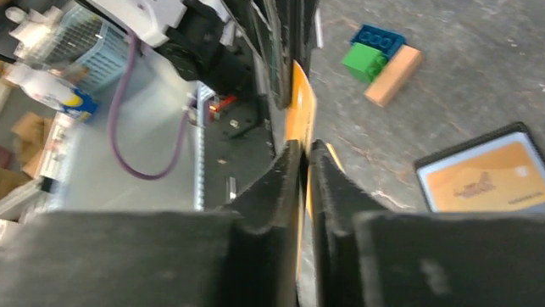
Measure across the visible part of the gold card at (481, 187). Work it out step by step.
True size ≈ 8.8 cm
Opposite edges: (433, 203), (538, 169)
Size in pixels = √((538 - 433)² + (203 - 169)²) = 110 px
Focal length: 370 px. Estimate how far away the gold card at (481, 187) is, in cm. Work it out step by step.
Depth = focal length · true size / size in pixels = 370 · 8.8 / 110 = 29.6 cm
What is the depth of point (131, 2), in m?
0.410
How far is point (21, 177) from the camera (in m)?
2.475
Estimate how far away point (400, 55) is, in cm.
41.8
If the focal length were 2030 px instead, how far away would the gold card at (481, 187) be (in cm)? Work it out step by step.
Depth = focal length · true size / size in pixels = 2030 · 8.8 / 110 = 162.4 cm
